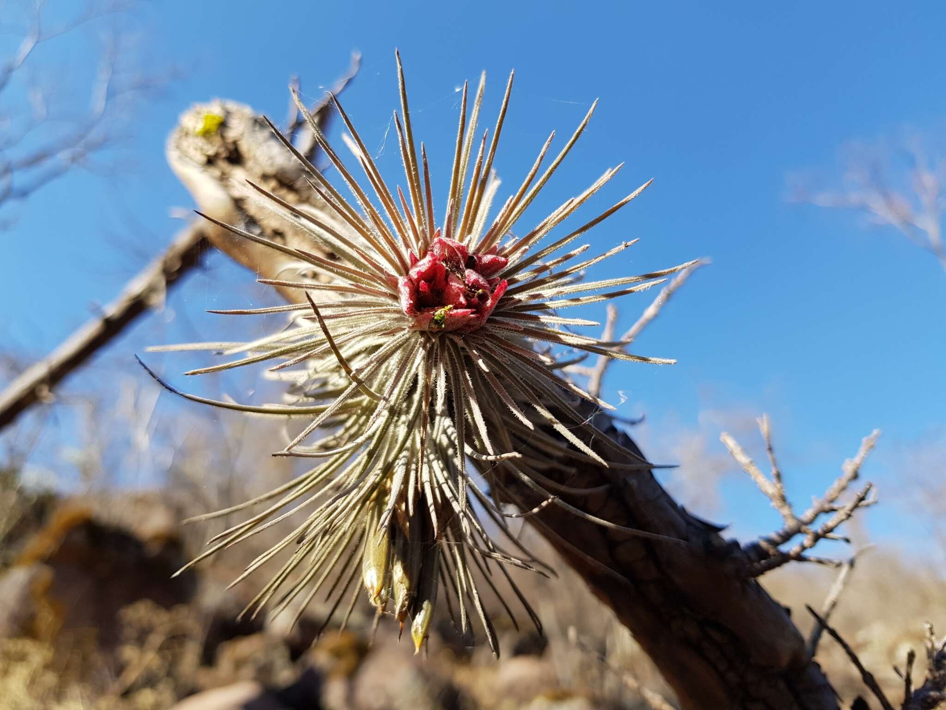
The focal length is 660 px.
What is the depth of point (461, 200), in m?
0.184
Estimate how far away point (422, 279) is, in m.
0.169
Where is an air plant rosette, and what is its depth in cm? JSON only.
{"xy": [424, 378], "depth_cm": 17.9}
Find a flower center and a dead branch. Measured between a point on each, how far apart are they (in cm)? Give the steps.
Flower center: at (451, 287), depth ≈ 16.7 cm
Dead branch: at (805, 521), depth ≈ 20.6 cm
Gap across the image ≈ 12.8 cm
Depth gap = 20.6 - 16.7 = 3.9 cm
Straight-line distance = √(gap across the image² + depth gap²) = √(12.8² + 3.9²) = 13.4 cm
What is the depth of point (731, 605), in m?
0.216
